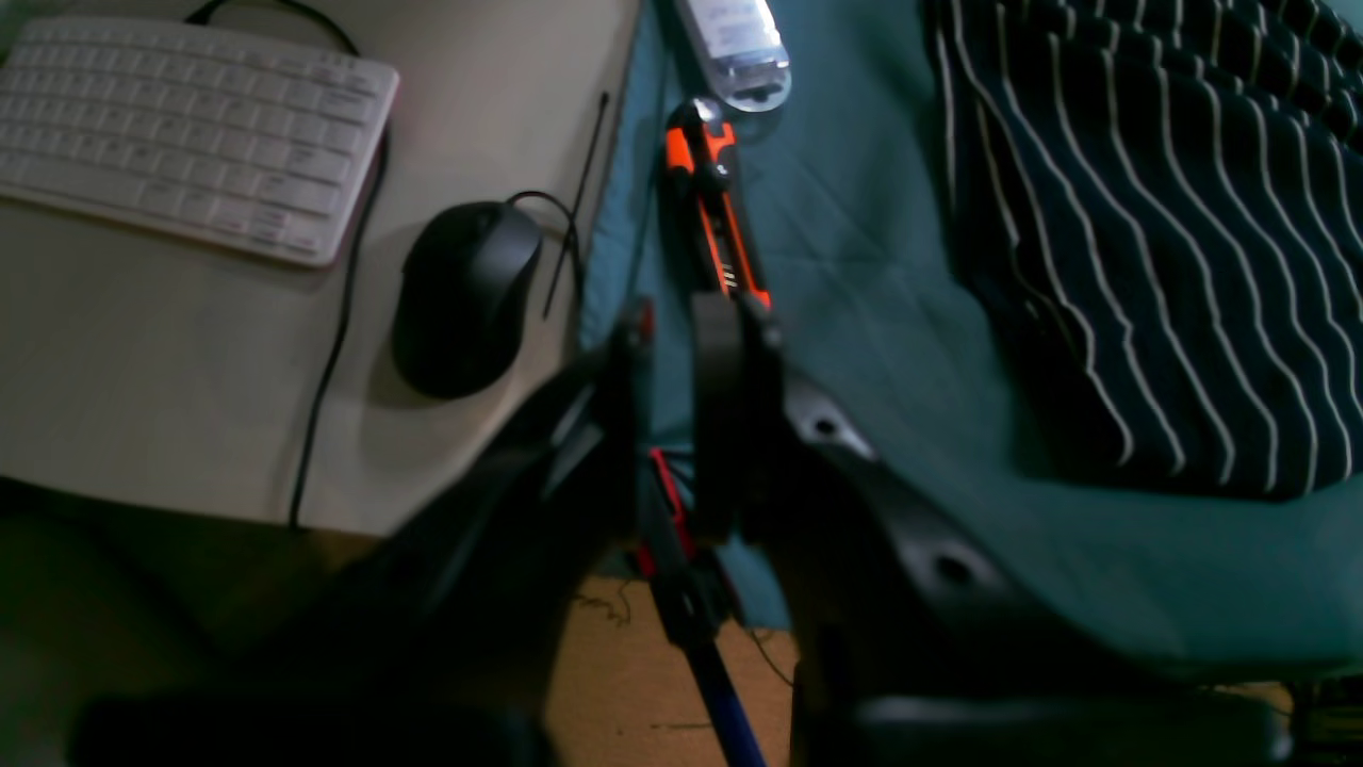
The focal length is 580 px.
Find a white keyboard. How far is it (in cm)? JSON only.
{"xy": [182, 128], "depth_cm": 31.7}
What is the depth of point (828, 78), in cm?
35.9
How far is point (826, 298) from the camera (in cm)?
31.5
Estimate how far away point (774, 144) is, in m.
0.343
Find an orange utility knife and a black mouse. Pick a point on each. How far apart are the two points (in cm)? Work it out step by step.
Orange utility knife: at (712, 202), depth ≈ 31.3 cm
Black mouse: at (463, 293), depth ≈ 27.6 cm
Offset in the image plane ≈ 13.2 cm
Depth offset = 31.3 − 27.6 = 3.7 cm
Straight-line distance = √(offset in the image plane² + depth offset²) = √(13.2² + 3.7²) = 13.7 cm
